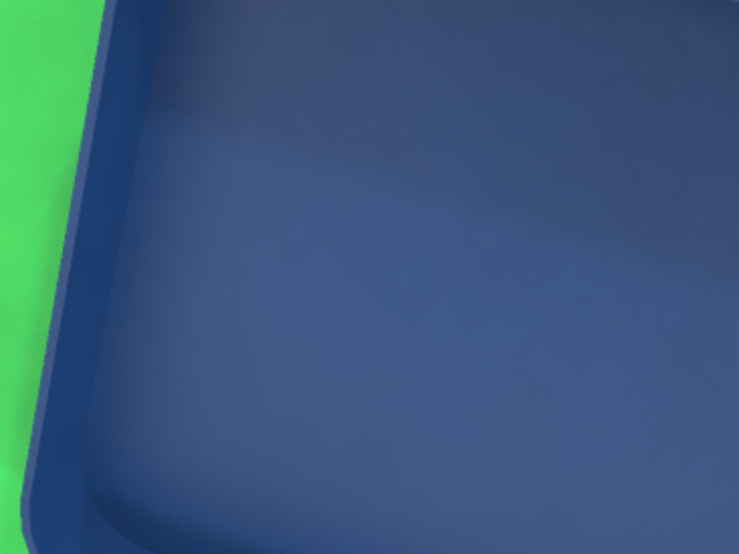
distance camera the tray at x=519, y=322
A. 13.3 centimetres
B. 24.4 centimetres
B. 24.4 centimetres
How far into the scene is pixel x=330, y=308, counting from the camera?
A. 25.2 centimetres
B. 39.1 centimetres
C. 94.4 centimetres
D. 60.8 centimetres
A. 25.2 centimetres
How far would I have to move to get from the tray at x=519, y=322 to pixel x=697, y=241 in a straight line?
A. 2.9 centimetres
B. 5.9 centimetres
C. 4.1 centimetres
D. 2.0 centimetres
C. 4.1 centimetres
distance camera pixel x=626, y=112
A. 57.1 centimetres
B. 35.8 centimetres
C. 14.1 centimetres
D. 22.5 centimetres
D. 22.5 centimetres
